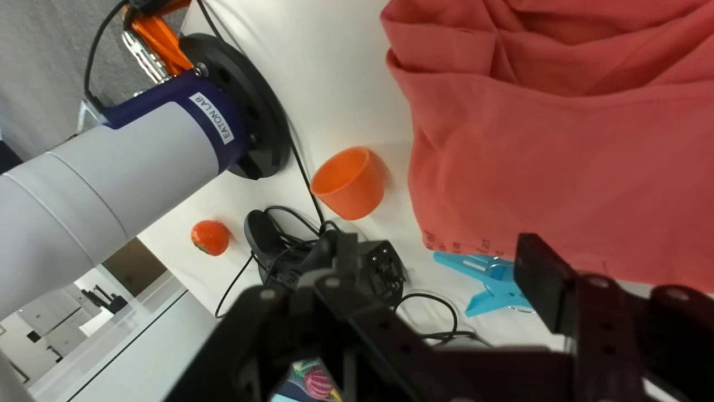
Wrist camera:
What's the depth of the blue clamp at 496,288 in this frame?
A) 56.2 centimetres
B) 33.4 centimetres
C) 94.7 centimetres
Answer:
B) 33.4 centimetres
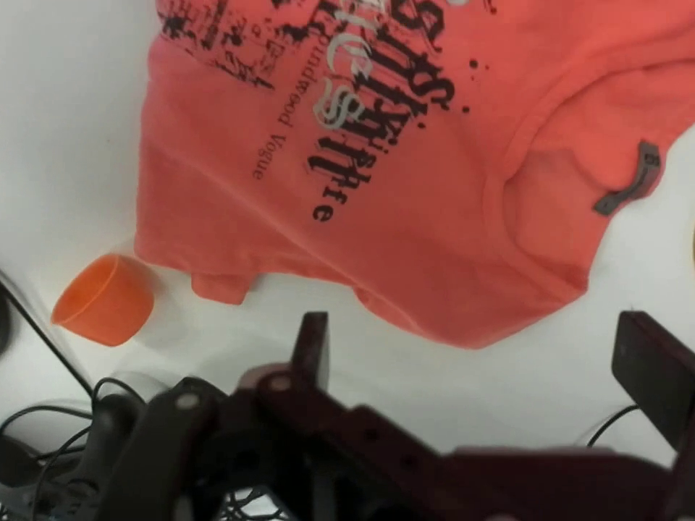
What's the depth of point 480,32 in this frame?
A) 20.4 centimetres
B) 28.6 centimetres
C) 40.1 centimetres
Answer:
B) 28.6 centimetres
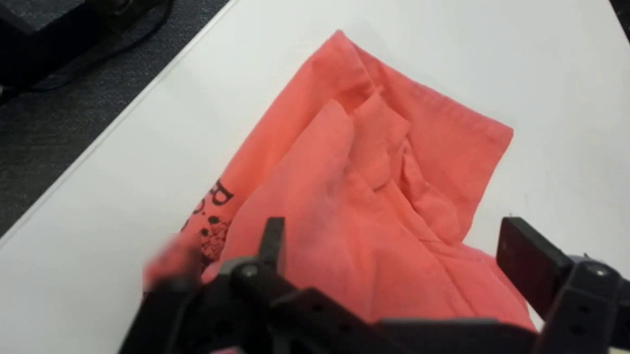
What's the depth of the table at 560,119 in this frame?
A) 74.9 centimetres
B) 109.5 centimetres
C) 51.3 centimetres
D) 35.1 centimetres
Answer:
D) 35.1 centimetres
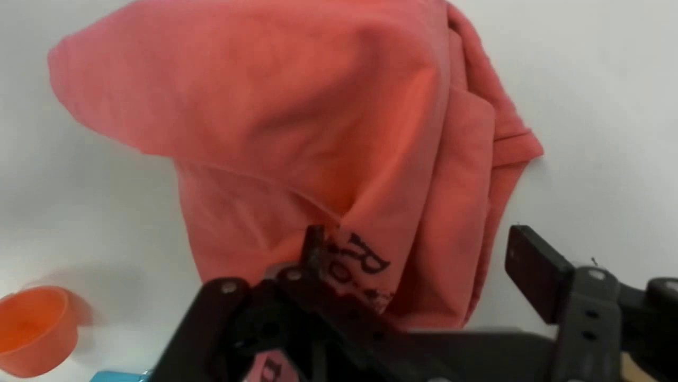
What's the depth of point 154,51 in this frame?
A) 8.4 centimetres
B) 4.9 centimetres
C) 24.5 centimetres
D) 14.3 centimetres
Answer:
D) 14.3 centimetres
